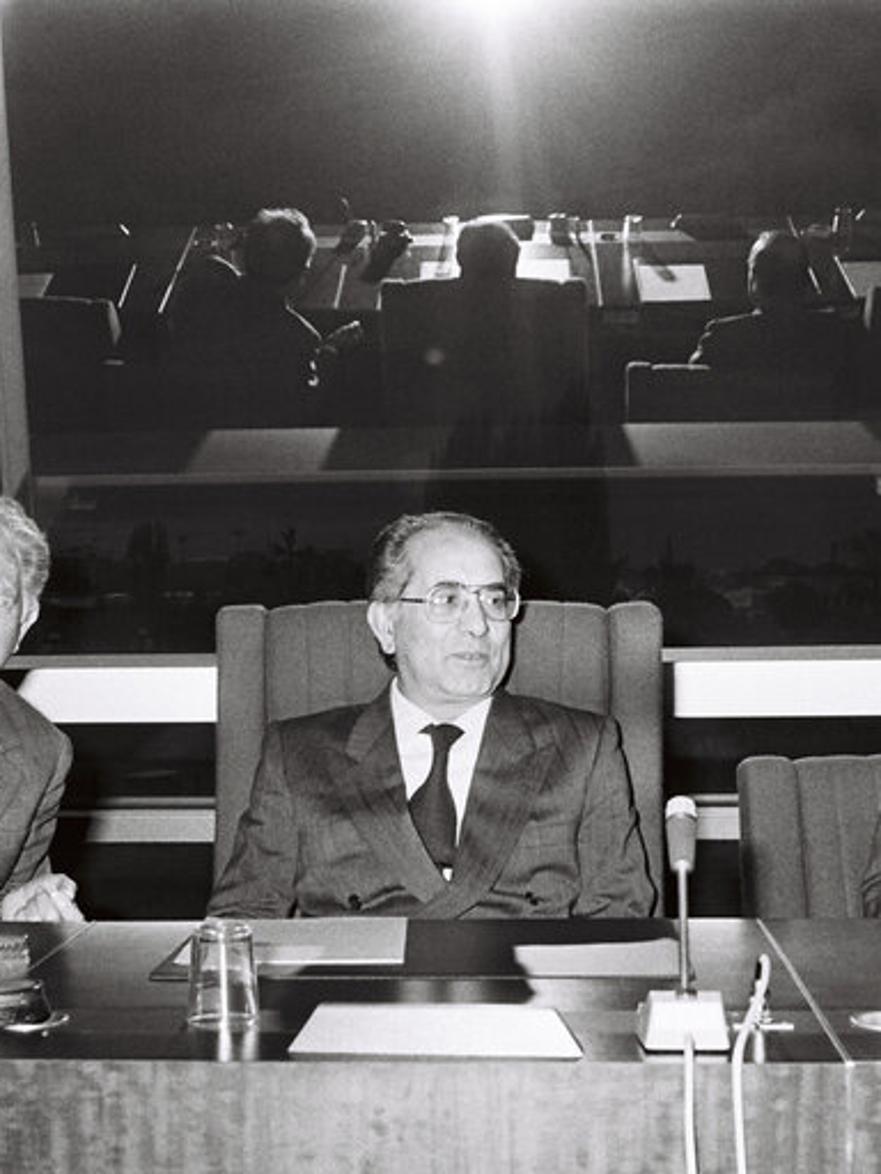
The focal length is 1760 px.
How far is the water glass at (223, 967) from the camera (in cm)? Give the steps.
Opposite edges: (225, 918), (223, 1031)
Real size ~ 10.8 cm
Size in pixels = sqrt((225 - 223)**2 + (1031 - 918)**2) = 113 px
Distance from the camera = focal length * real size / size in pixels = 1760 * 10.8 / 113 = 168.2 cm
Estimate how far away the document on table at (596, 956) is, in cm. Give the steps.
Opposite edges: (513, 958), (678, 958)
Real size ~ 17.8 cm
Size in pixels = 678 - 513 = 165 px
Distance from the camera = focal length * real size / size in pixels = 1760 * 17.8 / 165 = 189.9 cm
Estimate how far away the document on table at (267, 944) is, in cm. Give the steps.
Opposite edges: (170, 951), (408, 939)
Real size ~ 27.1 cm
Size in pixels = sqrt((408 - 170)**2 + (951 - 939)**2) = 238 px
Distance from the camera = focal length * real size / size in pixels = 1760 * 27.1 / 238 = 200.4 cm
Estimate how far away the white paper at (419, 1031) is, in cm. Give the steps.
Opposite edges: (292, 1038), (578, 1040)
Real size ~ 26.0 cm
Size in pixels = sqrt((578 - 292)**2 + (1040 - 1038)**2) = 286 px
Distance from the camera = focal length * real size / size in pixels = 1760 * 26.0 / 286 = 160.0 cm
